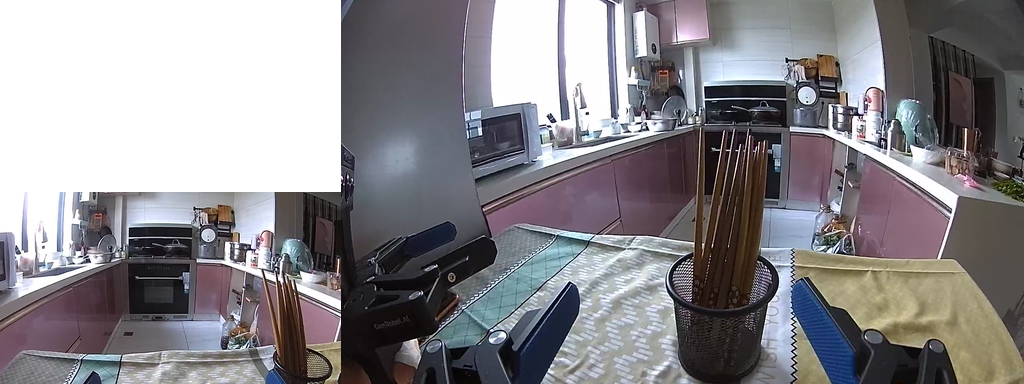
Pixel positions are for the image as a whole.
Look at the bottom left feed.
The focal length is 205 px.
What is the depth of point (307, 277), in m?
1.079
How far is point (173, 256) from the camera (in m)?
2.505
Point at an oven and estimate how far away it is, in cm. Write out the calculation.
Position in the image: (159, 288)
Opposite edges: (128, 289), (194, 290)
Size in the image = sqrt((194 - 128)^2 + (290 - 289)^2) = 66 px
Real size: about 82.3 cm
Depth = focal length * real size / size in the image = 205 * 82.3 / 66 = 255.6 cm
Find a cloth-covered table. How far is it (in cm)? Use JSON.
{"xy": [54, 365], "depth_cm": 35.1}
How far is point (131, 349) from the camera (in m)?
1.900
